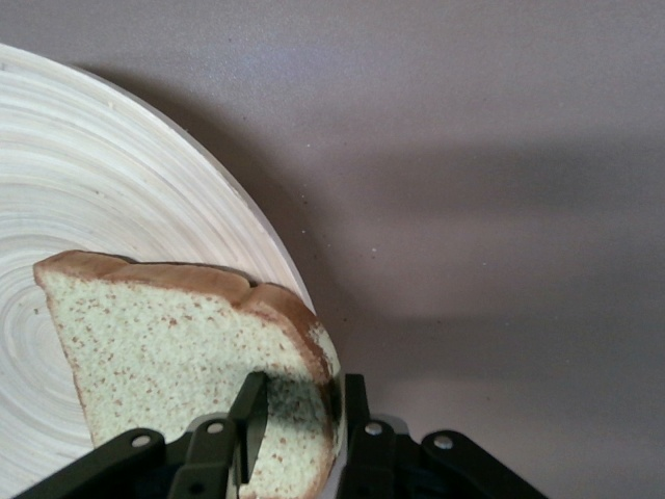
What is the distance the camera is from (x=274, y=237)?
152 mm

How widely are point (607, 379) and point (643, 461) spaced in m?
0.05

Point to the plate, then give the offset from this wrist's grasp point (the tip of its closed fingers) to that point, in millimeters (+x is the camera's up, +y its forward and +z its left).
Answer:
[105,208], offset (79, 13, 91)

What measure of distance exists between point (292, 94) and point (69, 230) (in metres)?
0.12

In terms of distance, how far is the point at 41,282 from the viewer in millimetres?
181

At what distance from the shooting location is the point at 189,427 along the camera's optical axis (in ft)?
0.44

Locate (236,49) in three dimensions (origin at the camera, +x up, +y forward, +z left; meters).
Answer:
(0.086, 0.170, 0.042)

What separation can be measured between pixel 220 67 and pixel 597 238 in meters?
0.18

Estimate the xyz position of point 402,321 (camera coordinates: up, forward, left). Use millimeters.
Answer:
(-35, 199, -33)

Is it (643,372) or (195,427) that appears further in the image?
(643,372)

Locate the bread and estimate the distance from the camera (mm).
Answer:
[178,344], 166 mm

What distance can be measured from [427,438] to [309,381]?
0.05m

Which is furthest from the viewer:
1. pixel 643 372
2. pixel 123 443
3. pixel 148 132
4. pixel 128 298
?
pixel 643 372

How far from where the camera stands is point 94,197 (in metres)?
0.17

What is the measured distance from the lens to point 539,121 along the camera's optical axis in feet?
0.54

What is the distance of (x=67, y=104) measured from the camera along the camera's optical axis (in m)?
0.15

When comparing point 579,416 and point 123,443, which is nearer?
point 123,443

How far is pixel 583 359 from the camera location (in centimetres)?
19.3

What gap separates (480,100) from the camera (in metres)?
0.16
